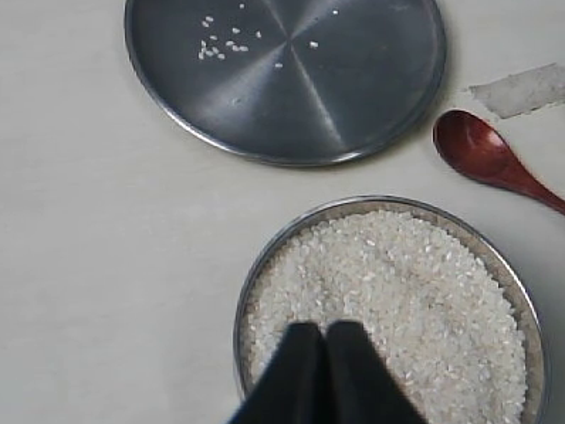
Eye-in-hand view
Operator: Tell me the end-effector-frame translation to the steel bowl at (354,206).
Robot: Right: 1.7 centimetres / down: 5.3 centimetres / forward: 20.8 centimetres.
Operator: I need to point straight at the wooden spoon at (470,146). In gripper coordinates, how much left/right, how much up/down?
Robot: Right: 9.4 centimetres / down: 5.5 centimetres.
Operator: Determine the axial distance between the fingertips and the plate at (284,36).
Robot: 35.5 centimetres.
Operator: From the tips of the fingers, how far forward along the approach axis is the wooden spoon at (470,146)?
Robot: 31.3 centimetres.
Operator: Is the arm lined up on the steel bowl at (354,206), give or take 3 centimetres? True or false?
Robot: False.
